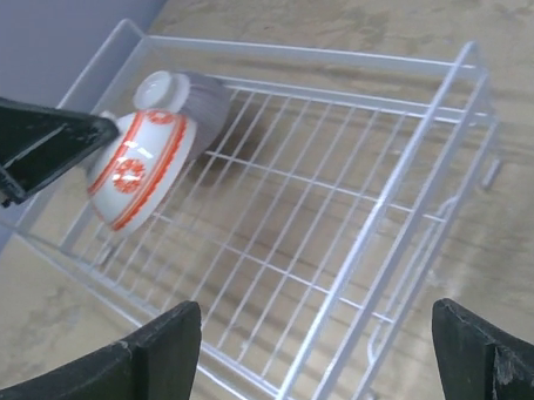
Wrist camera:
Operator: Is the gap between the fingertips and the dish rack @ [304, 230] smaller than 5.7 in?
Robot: no
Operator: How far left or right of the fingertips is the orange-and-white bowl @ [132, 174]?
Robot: left 13.4 cm
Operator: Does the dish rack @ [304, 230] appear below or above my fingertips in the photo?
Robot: above
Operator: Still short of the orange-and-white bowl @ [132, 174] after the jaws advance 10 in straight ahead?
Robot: no
